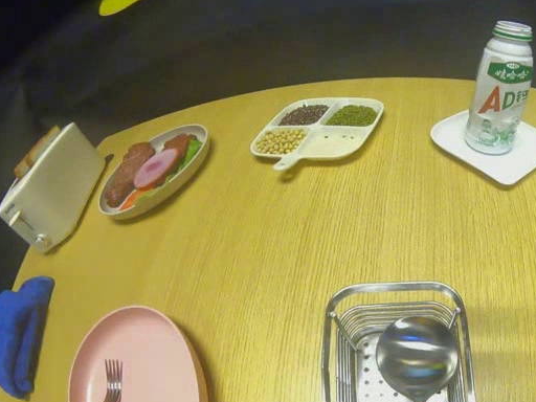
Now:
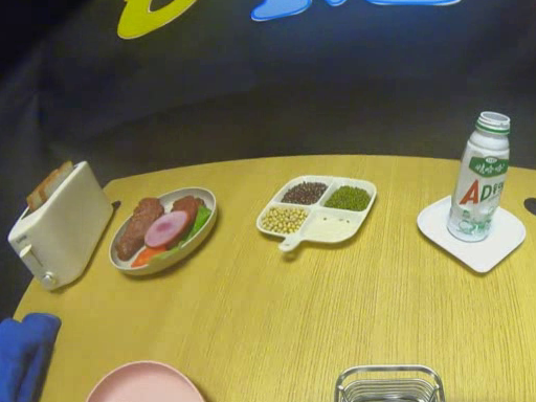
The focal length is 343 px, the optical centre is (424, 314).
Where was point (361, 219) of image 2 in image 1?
[367, 134]
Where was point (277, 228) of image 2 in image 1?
[273, 150]
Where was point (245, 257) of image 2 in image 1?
[238, 182]
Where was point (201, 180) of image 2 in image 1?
[192, 118]
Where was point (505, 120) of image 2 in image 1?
[526, 28]
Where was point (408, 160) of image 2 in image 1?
[419, 79]
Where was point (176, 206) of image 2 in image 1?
[167, 146]
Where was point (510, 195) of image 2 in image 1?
[534, 112]
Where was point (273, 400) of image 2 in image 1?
[266, 336]
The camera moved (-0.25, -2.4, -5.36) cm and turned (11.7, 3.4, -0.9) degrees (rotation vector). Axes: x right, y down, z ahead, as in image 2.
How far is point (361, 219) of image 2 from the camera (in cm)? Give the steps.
Match in image 1: (367, 134)
Lens distortion: too large to triangulate
Depth by eye ≈ 46.1 cm
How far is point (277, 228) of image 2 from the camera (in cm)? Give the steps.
Match in image 1: (273, 150)
Lens distortion: too large to triangulate
Depth by eye ≈ 44.0 cm
